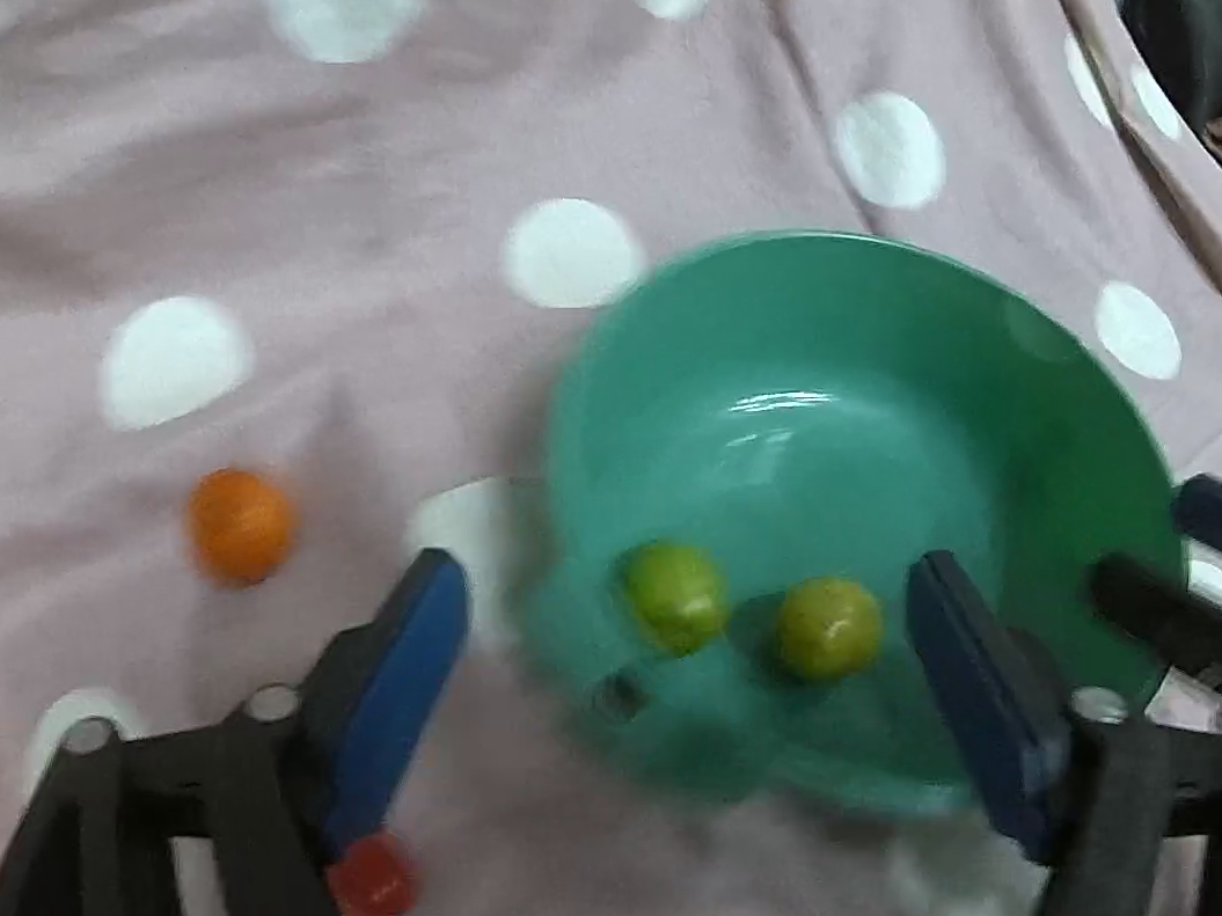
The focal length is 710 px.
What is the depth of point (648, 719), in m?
0.14
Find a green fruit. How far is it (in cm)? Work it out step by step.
Position in the image: (677, 588)
Edges: (649, 544), (707, 643)
Size in pixels = √((707 - 649)² + (643 - 544)²) = 115 px
Actual size ≈ 3.6 cm
Distance from the camera = focal length × actual size / size in pixels = 710 × 3.6 / 115 = 22.2 cm
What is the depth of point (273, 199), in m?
0.26
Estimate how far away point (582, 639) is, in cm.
14.8
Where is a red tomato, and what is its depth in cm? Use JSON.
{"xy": [374, 881], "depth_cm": 13.9}
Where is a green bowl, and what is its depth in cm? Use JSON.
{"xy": [792, 405], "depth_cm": 28.7}
